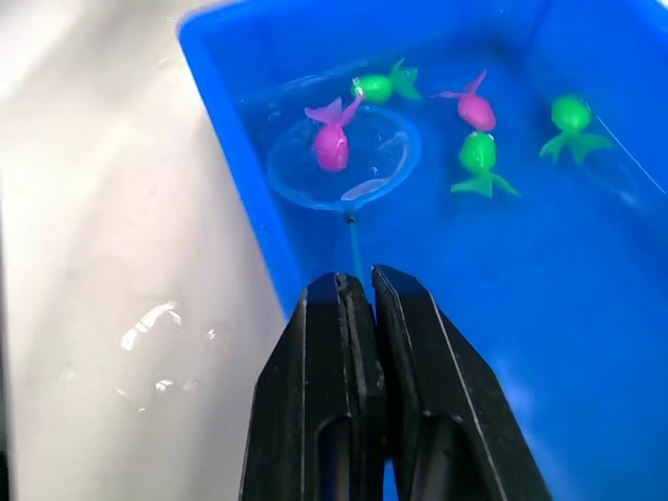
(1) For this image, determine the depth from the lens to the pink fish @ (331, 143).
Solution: 19.3 cm
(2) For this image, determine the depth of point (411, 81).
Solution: 21.9 cm
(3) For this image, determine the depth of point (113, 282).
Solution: 20.0 cm
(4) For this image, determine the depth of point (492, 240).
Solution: 18.7 cm
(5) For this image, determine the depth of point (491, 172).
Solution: 20.1 cm
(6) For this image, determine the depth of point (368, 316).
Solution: 7.3 cm
